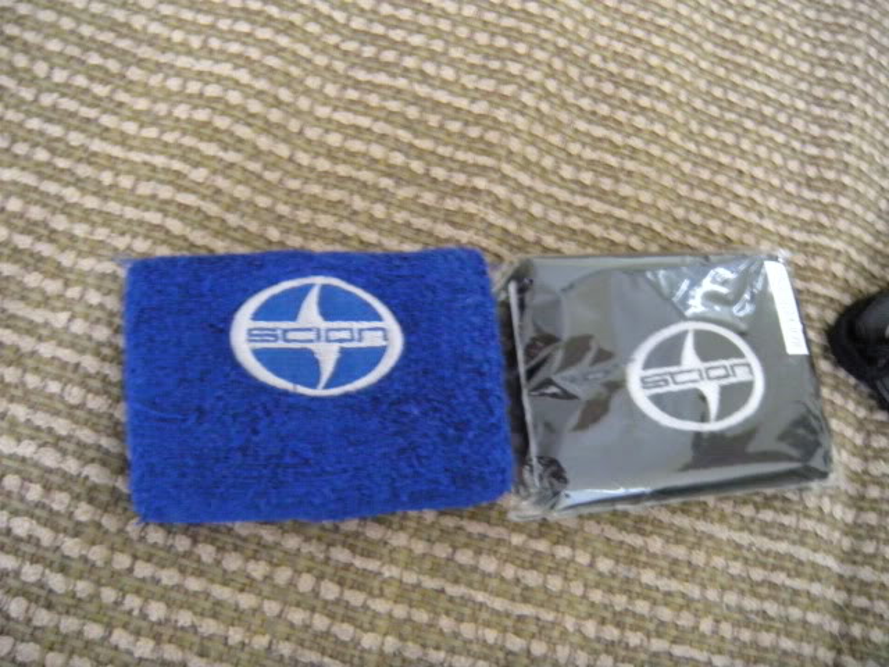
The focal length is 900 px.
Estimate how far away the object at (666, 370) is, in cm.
25.9
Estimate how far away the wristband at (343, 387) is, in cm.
24.3
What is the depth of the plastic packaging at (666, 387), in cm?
25.9
